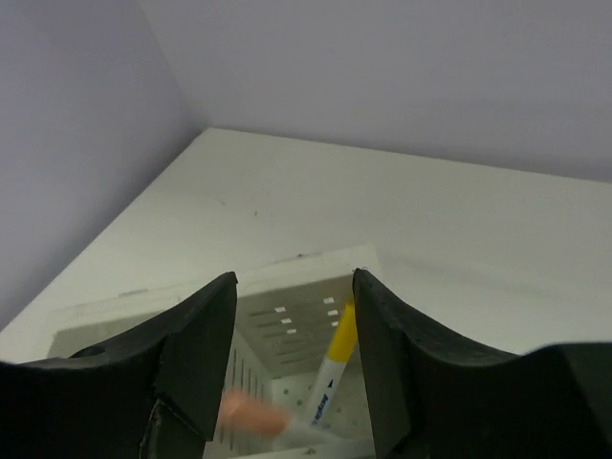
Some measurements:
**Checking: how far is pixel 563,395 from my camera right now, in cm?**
3.2 cm

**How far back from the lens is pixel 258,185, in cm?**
46.9 cm

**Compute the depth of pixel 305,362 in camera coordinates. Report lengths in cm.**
25.7 cm

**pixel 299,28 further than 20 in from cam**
no

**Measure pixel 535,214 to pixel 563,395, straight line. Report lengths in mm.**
370 mm

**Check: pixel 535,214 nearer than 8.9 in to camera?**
no

